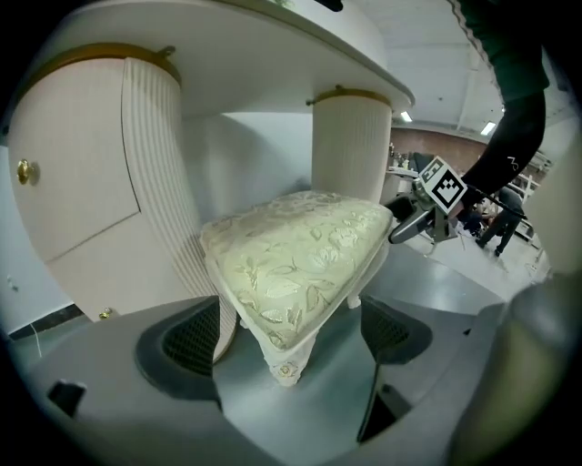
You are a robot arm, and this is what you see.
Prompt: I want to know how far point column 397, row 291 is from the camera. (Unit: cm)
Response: Approx. 54.6 centimetres

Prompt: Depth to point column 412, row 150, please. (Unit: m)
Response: Approx. 4.083 metres

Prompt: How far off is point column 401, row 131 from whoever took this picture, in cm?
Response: Approx. 409.6 centimetres

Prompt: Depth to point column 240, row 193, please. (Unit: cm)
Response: Approx. 65.2 centimetres

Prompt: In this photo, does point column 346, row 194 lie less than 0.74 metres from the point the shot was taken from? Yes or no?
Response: Yes

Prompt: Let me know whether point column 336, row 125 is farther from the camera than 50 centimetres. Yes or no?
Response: No

